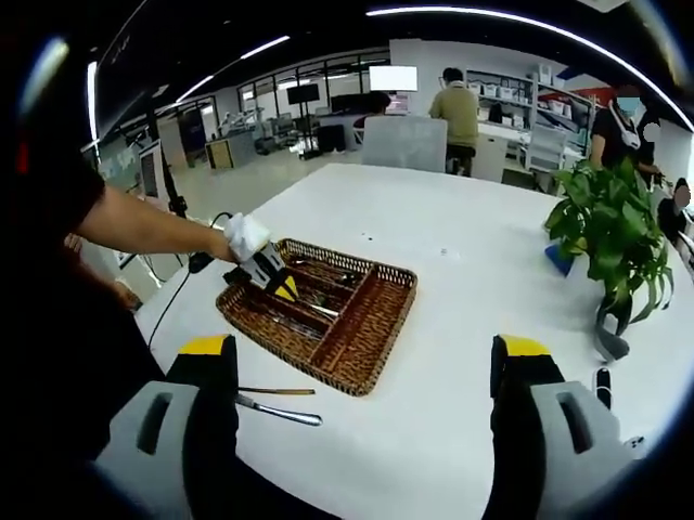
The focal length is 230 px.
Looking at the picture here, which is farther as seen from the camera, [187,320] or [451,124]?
[451,124]

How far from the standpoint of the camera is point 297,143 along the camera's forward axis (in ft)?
16.518

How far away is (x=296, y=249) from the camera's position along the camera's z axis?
22.28 inches

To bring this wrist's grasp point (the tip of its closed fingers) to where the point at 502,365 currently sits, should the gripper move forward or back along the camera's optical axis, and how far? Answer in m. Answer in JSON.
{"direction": "back", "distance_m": 0.058}

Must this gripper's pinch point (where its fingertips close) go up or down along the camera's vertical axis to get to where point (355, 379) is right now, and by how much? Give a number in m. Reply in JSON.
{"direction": "down", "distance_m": 0.164}

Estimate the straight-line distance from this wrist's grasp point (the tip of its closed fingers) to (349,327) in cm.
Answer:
28.9

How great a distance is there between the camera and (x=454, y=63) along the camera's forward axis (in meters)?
3.415

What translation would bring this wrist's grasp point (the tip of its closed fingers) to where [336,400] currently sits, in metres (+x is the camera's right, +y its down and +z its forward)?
(-0.046, 0.191, 0.164)

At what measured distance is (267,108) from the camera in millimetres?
5221

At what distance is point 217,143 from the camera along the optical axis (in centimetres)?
403.7

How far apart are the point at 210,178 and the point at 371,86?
3813 mm

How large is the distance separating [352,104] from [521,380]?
5288 mm

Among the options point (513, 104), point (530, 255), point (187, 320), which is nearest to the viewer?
point (187, 320)

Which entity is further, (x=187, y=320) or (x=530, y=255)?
(x=530, y=255)

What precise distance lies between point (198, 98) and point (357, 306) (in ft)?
23.372

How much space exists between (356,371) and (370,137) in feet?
3.683

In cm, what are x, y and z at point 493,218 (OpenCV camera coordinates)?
(44.9, -7.8, 66.7)

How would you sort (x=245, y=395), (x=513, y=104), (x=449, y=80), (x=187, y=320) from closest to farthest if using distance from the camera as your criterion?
(x=245, y=395) → (x=187, y=320) → (x=449, y=80) → (x=513, y=104)

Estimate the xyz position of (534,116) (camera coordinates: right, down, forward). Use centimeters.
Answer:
(352.1, -252.1, 306.7)

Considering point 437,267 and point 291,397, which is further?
point 437,267

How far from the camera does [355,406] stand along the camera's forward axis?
281 mm

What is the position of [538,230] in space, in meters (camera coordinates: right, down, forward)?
(0.596, -0.038, 0.590)

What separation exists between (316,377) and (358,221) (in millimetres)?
483

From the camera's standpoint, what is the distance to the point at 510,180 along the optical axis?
2632 millimetres

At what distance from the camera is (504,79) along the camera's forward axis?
3.062 metres

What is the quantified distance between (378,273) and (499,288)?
277 mm

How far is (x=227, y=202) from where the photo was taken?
2974 mm
